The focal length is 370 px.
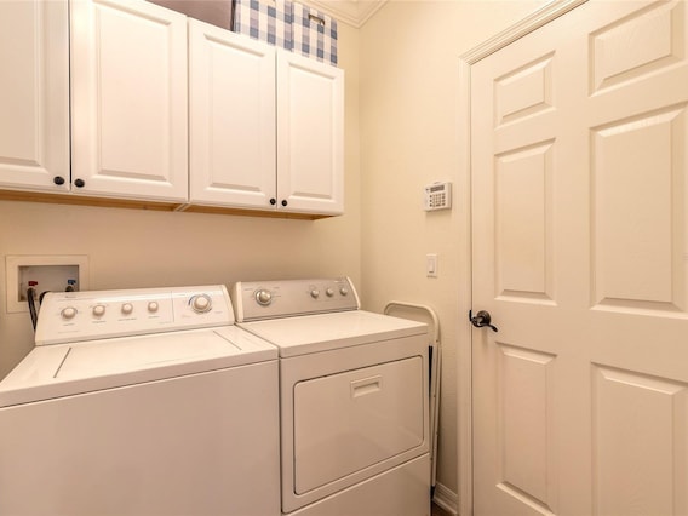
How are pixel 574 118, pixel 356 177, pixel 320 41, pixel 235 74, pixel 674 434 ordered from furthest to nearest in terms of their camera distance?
1. pixel 356 177
2. pixel 320 41
3. pixel 235 74
4. pixel 574 118
5. pixel 674 434

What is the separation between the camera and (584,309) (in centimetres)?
129

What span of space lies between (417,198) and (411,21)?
969mm

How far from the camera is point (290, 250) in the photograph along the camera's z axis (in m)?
2.14

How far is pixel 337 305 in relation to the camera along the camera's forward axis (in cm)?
196

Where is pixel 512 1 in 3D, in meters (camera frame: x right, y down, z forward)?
(0.68, -1.04, 1.49)

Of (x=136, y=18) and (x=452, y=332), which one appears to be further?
(x=452, y=332)

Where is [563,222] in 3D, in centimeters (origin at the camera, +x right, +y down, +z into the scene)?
(80, -13, 134)

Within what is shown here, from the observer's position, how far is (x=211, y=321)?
157 centimetres

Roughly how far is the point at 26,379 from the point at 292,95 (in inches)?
58.1

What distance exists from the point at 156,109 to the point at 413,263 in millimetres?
1392

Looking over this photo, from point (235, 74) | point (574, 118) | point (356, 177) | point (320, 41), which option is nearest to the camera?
point (574, 118)

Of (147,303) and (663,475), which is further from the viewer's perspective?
(147,303)

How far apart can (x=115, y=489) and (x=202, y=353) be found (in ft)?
1.32

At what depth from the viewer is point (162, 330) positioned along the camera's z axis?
4.78 ft

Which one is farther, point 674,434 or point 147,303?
point 147,303

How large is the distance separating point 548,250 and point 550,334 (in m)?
0.32

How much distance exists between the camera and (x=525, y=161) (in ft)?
4.78

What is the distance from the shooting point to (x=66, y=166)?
1.25m

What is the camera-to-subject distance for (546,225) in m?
1.40

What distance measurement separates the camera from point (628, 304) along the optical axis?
47.0 inches

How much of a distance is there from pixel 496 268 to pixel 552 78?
2.46 feet

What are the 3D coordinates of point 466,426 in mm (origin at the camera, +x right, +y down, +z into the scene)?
(563, 776, 1687)
